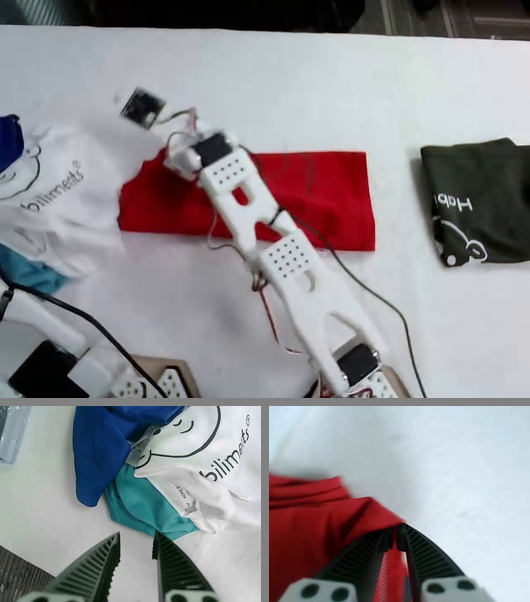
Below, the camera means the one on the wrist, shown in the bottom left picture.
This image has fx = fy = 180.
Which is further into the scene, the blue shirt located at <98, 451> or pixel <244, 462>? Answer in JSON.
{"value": "blue shirt located at <98, 451>"}

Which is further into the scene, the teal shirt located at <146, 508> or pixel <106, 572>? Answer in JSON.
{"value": "teal shirt located at <146, 508>"}

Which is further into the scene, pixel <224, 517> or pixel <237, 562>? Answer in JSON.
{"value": "pixel <237, 562>"}

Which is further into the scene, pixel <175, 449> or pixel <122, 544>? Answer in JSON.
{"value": "pixel <122, 544>"}

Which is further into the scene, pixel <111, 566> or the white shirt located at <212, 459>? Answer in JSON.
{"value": "white shirt located at <212, 459>"}

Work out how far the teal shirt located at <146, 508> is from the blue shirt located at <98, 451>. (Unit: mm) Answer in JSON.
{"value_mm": 99}

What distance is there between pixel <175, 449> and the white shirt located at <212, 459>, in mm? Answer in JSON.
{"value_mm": 37}

